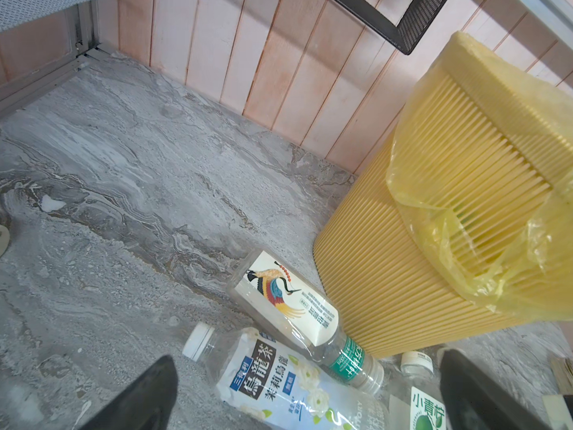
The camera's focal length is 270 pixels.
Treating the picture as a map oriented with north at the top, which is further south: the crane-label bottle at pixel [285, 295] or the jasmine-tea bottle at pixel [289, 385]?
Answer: the jasmine-tea bottle
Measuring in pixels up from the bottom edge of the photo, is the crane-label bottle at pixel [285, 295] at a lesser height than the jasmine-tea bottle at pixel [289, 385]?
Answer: no
